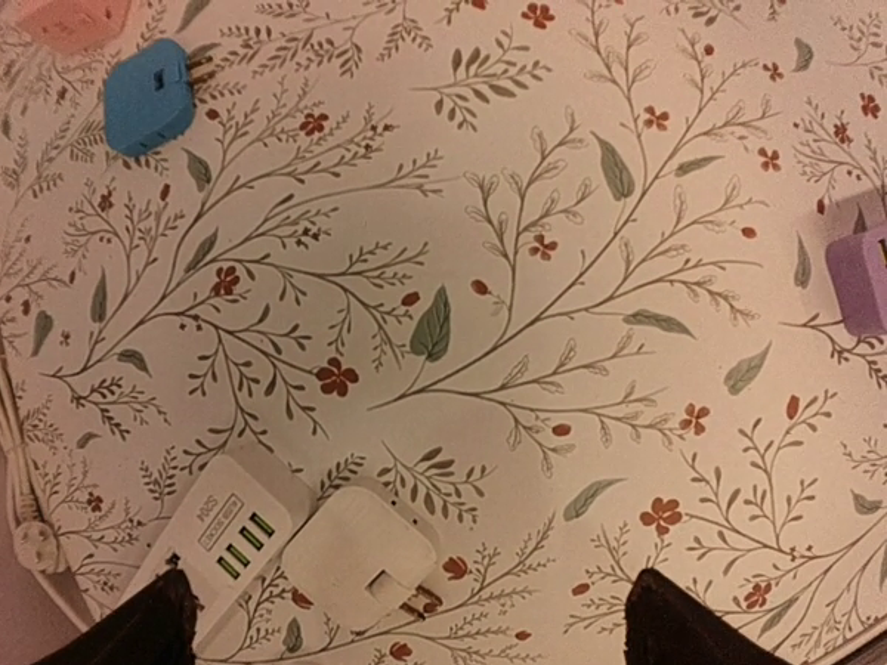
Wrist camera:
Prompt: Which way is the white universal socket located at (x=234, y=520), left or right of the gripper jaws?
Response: left

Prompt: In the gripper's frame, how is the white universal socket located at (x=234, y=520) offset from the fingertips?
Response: 3.1 inches to the left, 2.7 inches down, 3.7 inches forward

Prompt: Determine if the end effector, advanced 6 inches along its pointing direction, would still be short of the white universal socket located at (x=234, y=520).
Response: no

